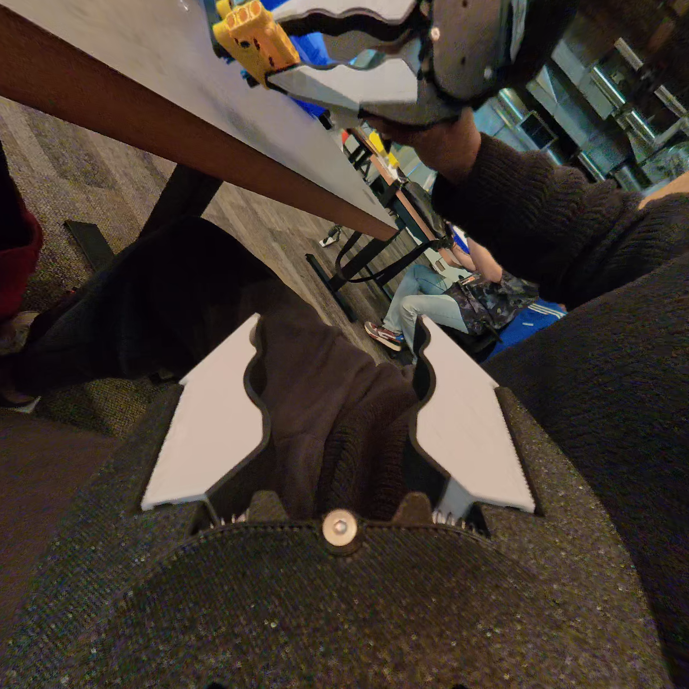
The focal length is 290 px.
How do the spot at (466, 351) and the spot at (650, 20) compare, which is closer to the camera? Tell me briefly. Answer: I'd say the spot at (466, 351).
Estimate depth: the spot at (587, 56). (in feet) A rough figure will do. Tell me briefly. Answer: Around 11 ft.
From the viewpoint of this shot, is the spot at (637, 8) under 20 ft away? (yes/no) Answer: yes
